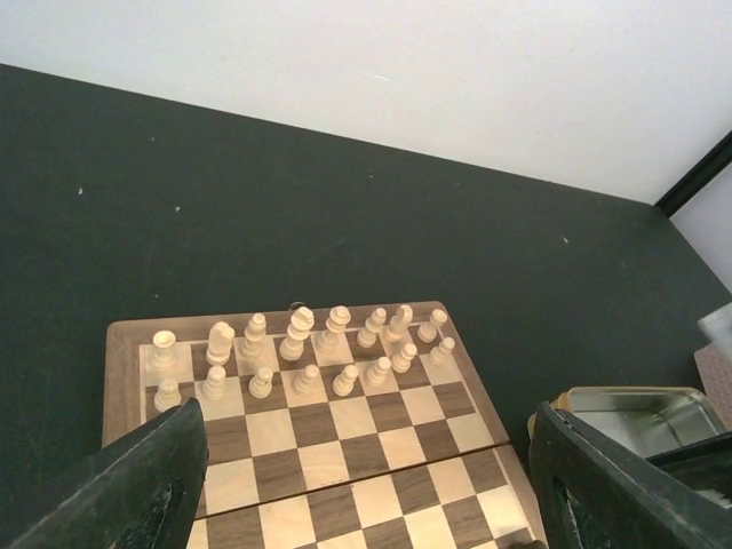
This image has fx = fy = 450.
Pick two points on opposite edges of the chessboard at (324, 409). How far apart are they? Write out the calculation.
True span ≈ 28.9 cm
Edges: (103, 424), (489, 399)
Apparent span = √((489 − 103)² + (424 − 399)²) = 387 px
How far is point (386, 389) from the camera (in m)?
0.36
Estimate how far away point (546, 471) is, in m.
0.09
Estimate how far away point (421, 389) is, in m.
0.37
